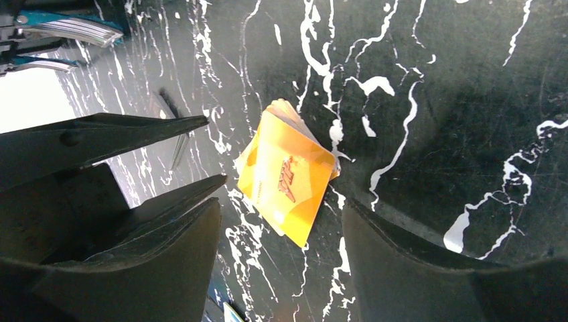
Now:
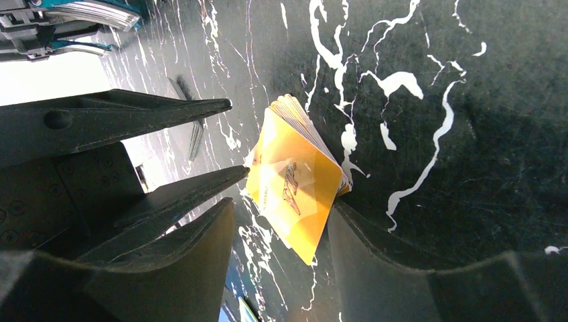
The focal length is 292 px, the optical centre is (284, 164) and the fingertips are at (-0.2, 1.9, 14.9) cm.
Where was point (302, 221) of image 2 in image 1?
[297, 207]
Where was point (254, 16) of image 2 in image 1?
[249, 34]
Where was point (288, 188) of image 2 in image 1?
[283, 179]
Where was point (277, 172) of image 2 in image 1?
[273, 166]
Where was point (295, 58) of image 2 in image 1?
[287, 69]
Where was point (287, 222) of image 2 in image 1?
[282, 211]
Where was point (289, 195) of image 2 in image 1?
[285, 186]
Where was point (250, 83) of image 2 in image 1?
[243, 91]
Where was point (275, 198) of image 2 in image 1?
[270, 190]
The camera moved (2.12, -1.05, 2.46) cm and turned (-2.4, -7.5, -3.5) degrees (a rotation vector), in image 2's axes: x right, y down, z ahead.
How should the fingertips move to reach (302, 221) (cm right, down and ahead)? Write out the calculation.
In image 1: (297, 207)
Lens distortion: small
Without the rotation = (297, 207) rotated by (2.4, 7.5, 3.5) degrees = (333, 197)
Disparity in x = 333 - 302 = 31 px
Pixels from centre = 333 - 284 = 49 px
Depth = (focal length * move right - pixels from centre * move ahead) / disparity = (292 * 2.12 - 49 * 2.46) / 31 = (619.04 - 120.54) / 31 = 498.5 / 31 = 16.1 cm
Right of the camera = (x - centre x) * depth / focal length = (302 - 284) * 16.1 / 292 = 1.0 cm
Down from the camera = (y - centre y) * depth / focal length = (221 - 164) * 16.1 / 292 = 3.1 cm
Offset = (right, down, depth) - fingertips = (1.0, 3.1, 16.1) - (-0.2, 1.9, 14.9) = (1.2, 1.2, 1.2) cm
Would the fingertips close on that exact spot? maybe
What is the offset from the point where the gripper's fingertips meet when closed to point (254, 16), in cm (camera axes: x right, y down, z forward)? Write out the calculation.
In image 1: (249, 34)
Lens distortion: small
Without the rotation = (249, 34) rotated by (2.4, 7.5, 3.5) degrees = (296, 19)
Disparity in x = 296 - 254 = 42 px
Pixels from centre = 296 - 284 = 12 px
Depth = (focal length * move right - pixels from centre * move ahead) / disparity = (292 * 2.12 - 12 * 2.46) / 42 = (619.04 - 29.52) / 42 = 589.52 / 42 = 14.0 cm
Right of the camera = (x - centre x) * depth / focal length = (254 - 284) * 14.0 / 292 = -1.4 cm
Down from the camera = (y - centre y) * depth / focal length = (16 - 164) * 14.0 / 292 = -7.1 cm
Offset = (right, down, depth) - fingertips = (-1.4, -7.1, 14.0) - (-0.2, 1.9, 14.9) = (-1.2, -9.0, -0.9) cm
Would the fingertips close on that exact spot? no
